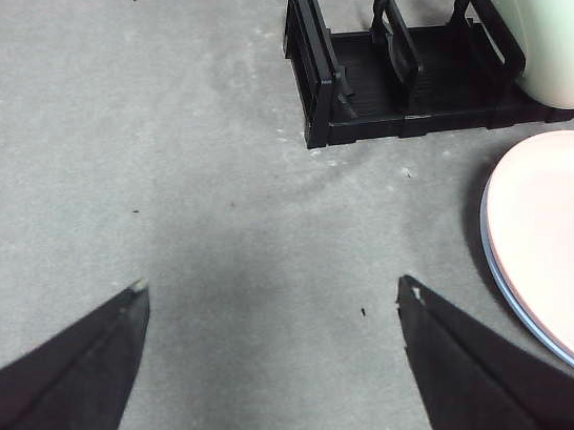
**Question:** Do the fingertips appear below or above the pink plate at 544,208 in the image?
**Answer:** In the image, the fingertips are below the pink plate at 544,208.

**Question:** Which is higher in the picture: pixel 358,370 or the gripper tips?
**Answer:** The gripper tips are higher in the picture.

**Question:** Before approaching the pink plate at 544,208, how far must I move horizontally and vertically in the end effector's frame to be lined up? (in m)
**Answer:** The gripper should go 0.207 m to the right and 0.081 m down.

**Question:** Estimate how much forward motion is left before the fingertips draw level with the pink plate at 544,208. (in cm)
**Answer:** It's 23.5 cm.

